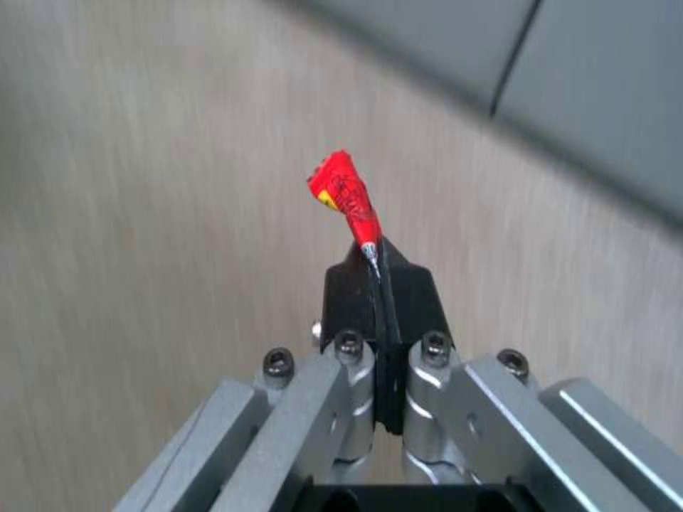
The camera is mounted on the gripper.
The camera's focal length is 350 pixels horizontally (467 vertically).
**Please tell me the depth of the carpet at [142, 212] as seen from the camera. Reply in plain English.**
Estimated at 27.9 centimeters.

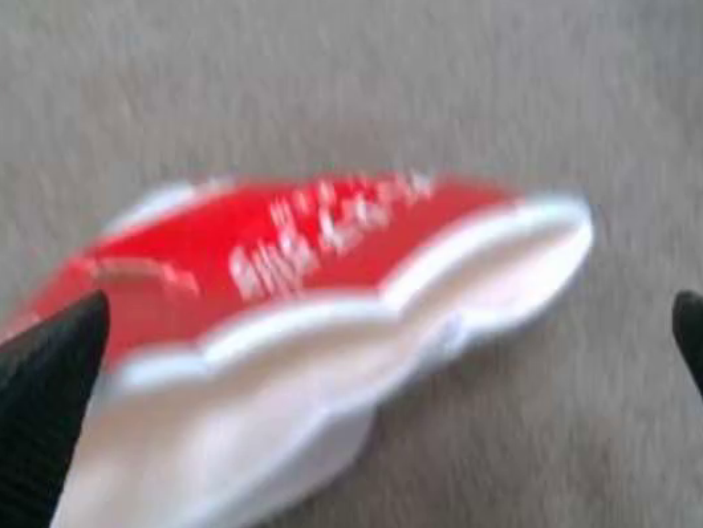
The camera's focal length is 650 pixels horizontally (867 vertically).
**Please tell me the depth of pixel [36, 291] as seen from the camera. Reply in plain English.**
Estimated at 19.1 centimeters.

